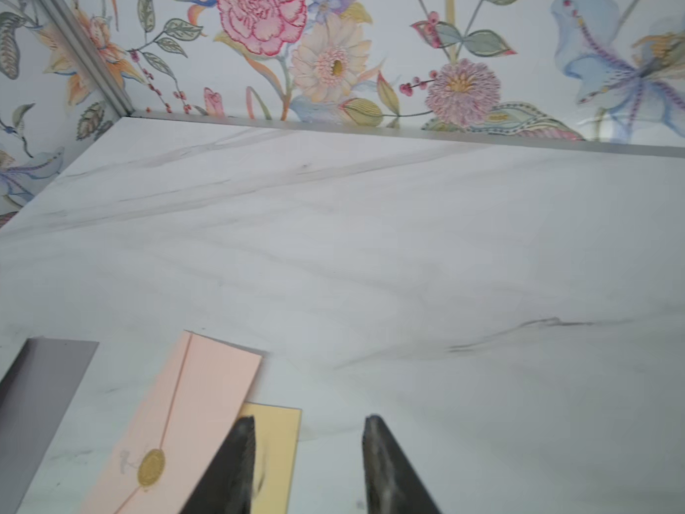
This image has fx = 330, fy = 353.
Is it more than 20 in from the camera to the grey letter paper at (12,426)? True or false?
false

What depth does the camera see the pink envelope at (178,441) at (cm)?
about 29.0 cm

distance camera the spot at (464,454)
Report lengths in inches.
about 10.3 in

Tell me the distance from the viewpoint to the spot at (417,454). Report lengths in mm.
about 264 mm

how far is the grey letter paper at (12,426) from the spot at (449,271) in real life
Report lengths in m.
about 0.479 m

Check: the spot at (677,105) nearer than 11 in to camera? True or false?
false

